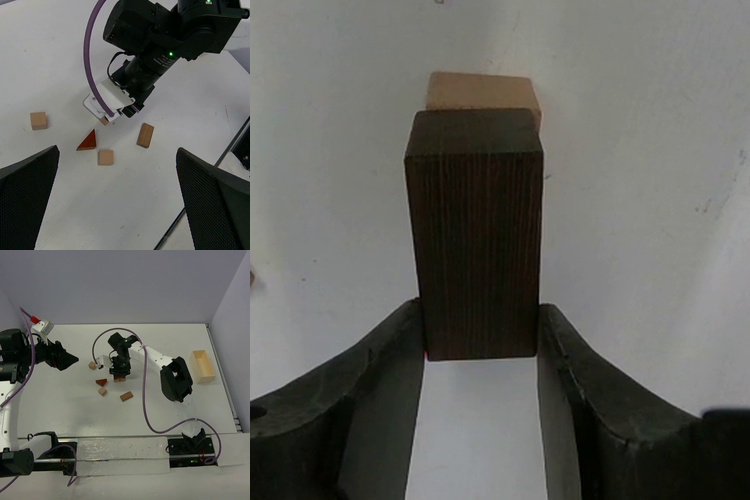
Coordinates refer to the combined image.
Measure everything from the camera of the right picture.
closer to gripper tips (the tan block at (482,92), the dark brown block at (475,235)):
dark brown block
